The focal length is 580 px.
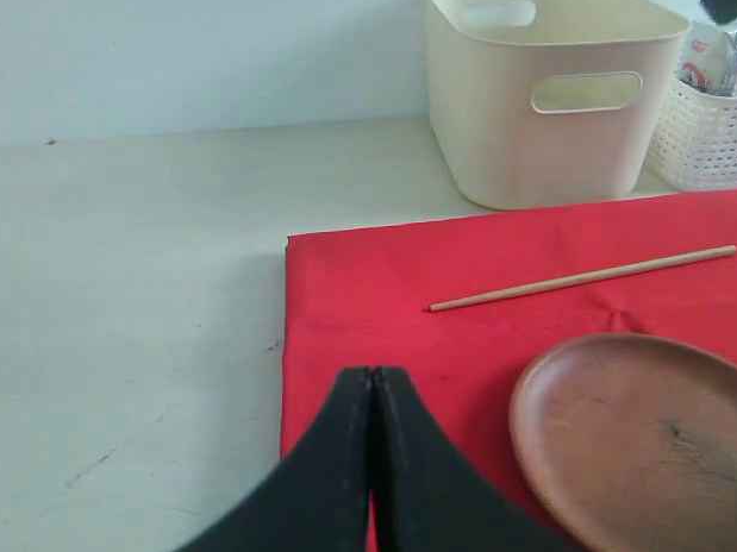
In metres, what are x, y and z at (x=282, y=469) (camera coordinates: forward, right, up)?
(0.079, -0.011, -0.026)

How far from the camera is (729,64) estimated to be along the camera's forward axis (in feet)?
1.80

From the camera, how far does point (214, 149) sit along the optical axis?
23.59 inches

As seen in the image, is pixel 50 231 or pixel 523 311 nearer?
pixel 523 311

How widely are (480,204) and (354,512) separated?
436 millimetres

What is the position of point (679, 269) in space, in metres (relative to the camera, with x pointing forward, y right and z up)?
(0.398, 0.209, 0.005)

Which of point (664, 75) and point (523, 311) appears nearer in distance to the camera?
point (523, 311)

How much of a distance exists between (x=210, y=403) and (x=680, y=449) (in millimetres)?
238

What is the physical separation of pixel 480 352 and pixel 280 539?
0.944 feet

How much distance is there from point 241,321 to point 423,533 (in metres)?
0.33

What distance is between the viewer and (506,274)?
39.6 centimetres

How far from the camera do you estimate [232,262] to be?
17.22 inches

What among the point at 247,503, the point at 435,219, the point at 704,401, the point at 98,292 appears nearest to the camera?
the point at 247,503

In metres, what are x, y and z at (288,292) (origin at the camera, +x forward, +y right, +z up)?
(0.385, -0.052, -0.010)

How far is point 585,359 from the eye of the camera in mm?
315

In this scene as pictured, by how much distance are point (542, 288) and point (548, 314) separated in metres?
0.02

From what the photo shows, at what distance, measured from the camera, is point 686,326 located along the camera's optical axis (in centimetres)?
35.5

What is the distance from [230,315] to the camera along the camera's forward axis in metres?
0.39

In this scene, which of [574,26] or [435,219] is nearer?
[435,219]

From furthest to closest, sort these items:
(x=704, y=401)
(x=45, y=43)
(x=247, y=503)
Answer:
(x=45, y=43), (x=704, y=401), (x=247, y=503)

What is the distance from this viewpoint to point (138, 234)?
47.2 cm

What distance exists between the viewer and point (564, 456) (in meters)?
0.28

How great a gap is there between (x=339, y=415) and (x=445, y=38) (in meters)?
0.42
